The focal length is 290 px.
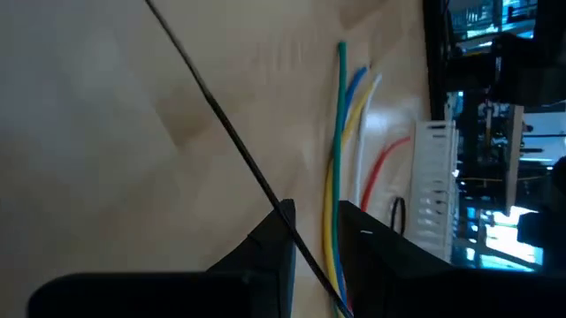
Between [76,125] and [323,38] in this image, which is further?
[323,38]

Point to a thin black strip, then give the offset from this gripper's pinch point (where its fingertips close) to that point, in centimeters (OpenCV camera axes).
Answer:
(221, 115), offset (-3.6, -3.7, 1.0)

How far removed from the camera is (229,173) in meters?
0.125

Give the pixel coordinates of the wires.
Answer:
(336, 177)

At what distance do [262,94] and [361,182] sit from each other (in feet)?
0.467

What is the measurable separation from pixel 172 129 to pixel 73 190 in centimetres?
3.5

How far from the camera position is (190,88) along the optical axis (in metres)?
0.107

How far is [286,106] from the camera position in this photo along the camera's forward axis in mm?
154

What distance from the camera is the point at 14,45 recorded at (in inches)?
2.67

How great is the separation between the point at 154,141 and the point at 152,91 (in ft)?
0.055

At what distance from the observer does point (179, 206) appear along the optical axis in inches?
4.16

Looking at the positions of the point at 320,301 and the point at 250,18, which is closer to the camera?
the point at 250,18

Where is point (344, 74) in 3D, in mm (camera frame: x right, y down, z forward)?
(42, -59, 200)

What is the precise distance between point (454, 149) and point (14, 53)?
0.421 metres

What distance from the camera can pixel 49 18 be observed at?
73mm

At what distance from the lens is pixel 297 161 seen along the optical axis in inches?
6.54

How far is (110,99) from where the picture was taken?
85 mm

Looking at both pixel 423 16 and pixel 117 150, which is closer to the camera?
pixel 117 150

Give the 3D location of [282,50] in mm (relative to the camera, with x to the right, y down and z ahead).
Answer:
(-1, -56, 150)
